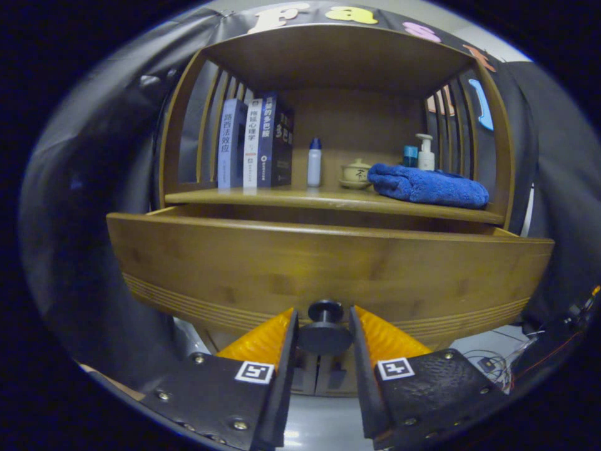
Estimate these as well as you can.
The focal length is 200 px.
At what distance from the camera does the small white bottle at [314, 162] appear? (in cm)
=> 45.4 cm
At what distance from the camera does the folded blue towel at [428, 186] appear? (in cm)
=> 22.5 cm
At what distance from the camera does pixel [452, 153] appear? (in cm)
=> 33.6 cm
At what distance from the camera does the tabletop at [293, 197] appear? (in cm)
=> 24.1 cm
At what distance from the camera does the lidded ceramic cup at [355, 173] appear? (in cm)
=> 42.8 cm
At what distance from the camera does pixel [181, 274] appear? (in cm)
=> 16.9 cm
